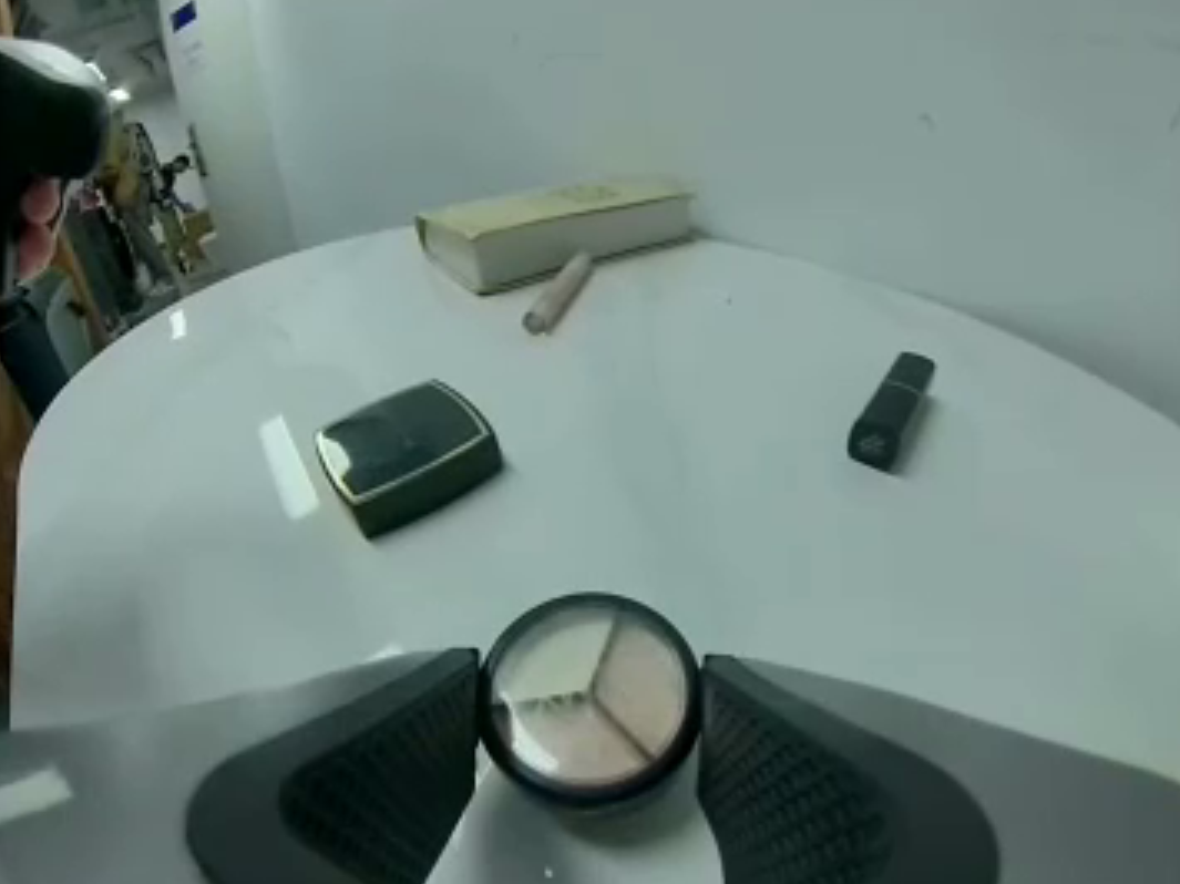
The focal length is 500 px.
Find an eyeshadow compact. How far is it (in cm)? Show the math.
Pixel: (417, 446)
Opposite edges: (334, 490), (483, 416)
Size in the image = √((483 − 334)² + (490 − 416)²) = 166 px
Real size ≈ 6.6 cm
Distance = focal length × real size ÷ size in the image = 500 × 6.6 ÷ 166 = 19.9 cm
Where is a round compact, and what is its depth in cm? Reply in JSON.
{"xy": [593, 689], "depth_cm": 10.1}
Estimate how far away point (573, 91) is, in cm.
51.8
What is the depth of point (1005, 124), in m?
0.24
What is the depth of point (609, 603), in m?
0.11
